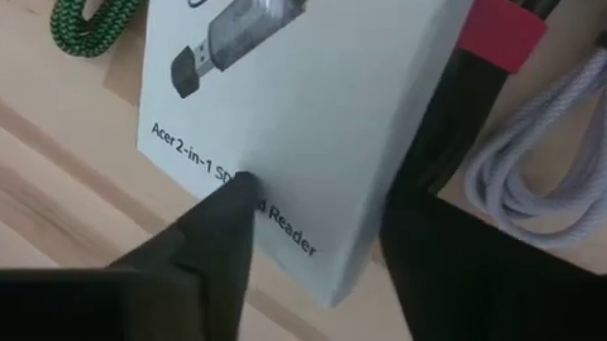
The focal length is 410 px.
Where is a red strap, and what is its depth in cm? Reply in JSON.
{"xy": [505, 30], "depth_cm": 9.2}
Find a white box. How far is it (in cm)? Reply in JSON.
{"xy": [291, 83], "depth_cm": 8.8}
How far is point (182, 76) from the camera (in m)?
0.109
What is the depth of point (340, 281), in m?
0.092
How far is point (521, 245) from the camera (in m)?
0.066
